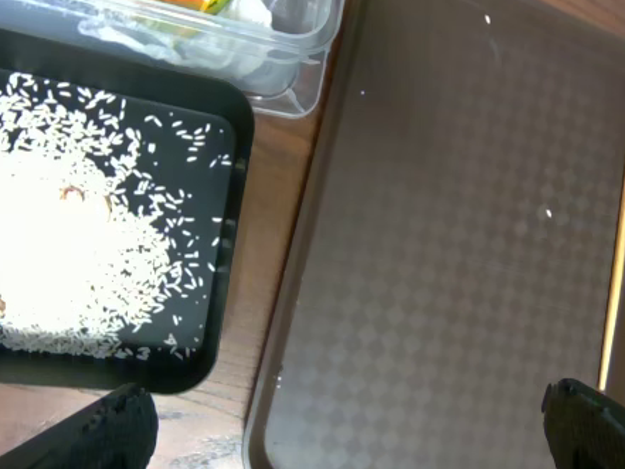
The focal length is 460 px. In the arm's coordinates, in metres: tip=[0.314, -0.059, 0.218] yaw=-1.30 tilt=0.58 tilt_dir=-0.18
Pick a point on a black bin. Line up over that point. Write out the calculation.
Black bin: at (223, 243)
Going straight down, the gripper lands at: (252, 311)
Offset right in the image ≈ -0.020 m
Offset up in the image ≈ 0.047 m
Image right, in the arm's axes = (cos(yaw), sin(yaw)) = (cos(-1.30), sin(-1.30)) = (0.267, -0.964)
Image up, in the arm's axes = (-sin(yaw), cos(yaw)) = (0.964, 0.267)
Move = offset right × image right + offset up × image up = -0.020 × (0.267, -0.964) + 0.047 × (0.964, 0.267) = (0.040, 0.032) m
Goal = tip + move = (0.314, -0.059) + (0.040, 0.032) = (0.354, -0.027) m
Distance to move = √(0.040² + 0.032²) = 0.051 m
Lined up to begin with (within 0.02 m)? 0.051 ≥ 0.02, so no
